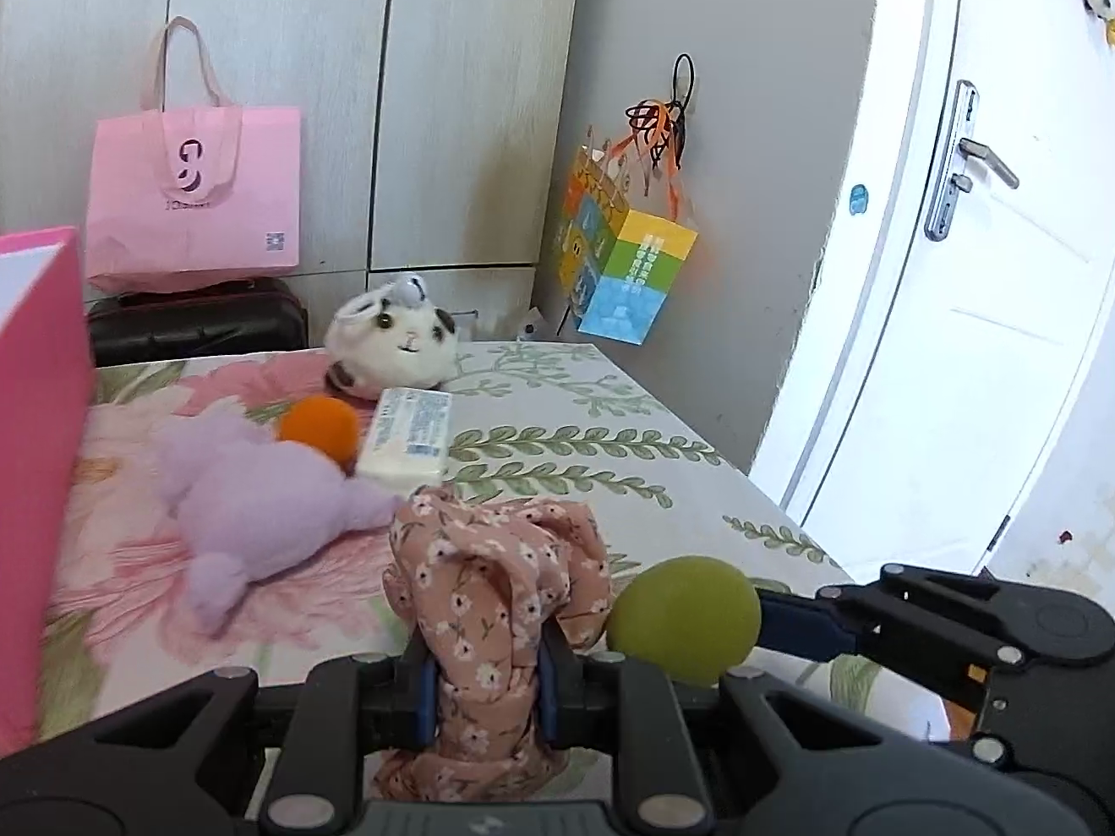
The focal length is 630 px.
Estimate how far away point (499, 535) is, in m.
0.129
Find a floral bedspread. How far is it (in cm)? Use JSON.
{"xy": [603, 451], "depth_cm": 37.2}
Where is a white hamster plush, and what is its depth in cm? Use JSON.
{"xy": [391, 346], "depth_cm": 34.2}
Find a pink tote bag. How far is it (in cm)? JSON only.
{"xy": [193, 193], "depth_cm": 74.4}
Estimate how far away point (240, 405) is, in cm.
36.2
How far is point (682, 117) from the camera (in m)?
0.747
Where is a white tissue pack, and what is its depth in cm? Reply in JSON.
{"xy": [408, 430], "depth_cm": 32.2}
